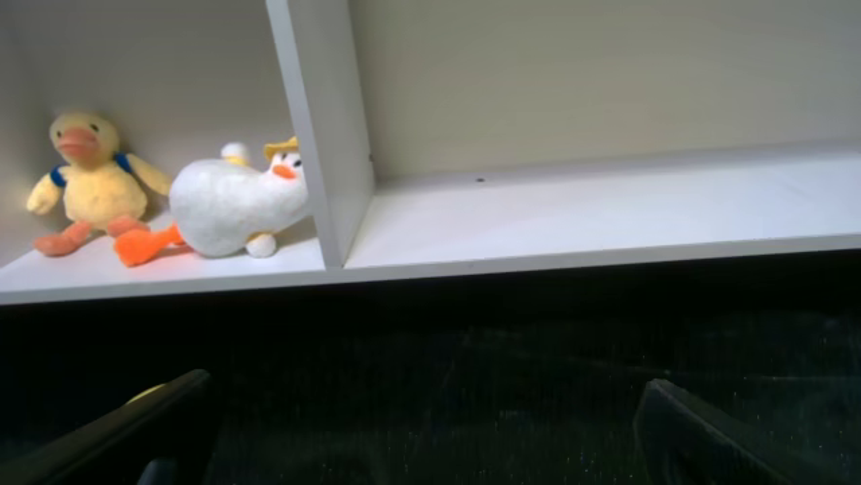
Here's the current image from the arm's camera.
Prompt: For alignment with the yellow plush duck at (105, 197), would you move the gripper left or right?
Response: left

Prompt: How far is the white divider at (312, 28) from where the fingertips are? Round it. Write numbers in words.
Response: twenty-seven centimetres

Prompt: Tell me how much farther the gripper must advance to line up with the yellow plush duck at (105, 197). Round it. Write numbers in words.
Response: twenty-nine centimetres

